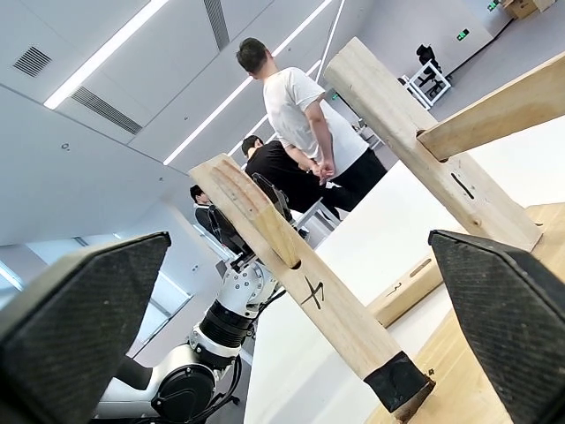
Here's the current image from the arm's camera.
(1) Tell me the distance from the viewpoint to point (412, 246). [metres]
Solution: In camera coordinates, point (412, 246) has a depth of 0.398 m.
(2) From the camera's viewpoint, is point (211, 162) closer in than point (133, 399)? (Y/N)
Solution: Y
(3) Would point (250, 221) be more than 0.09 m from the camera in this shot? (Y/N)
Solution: Y
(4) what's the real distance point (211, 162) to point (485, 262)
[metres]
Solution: The Euclidean distance from point (211, 162) to point (485, 262) measures 0.200 m.
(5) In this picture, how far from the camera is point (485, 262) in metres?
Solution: The image puts point (485, 262) at a depth of 0.067 m.
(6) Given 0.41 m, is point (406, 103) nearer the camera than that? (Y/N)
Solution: Y
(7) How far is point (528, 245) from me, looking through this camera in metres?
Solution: Along the camera's viewing axis, point (528, 245) is 0.198 m out.
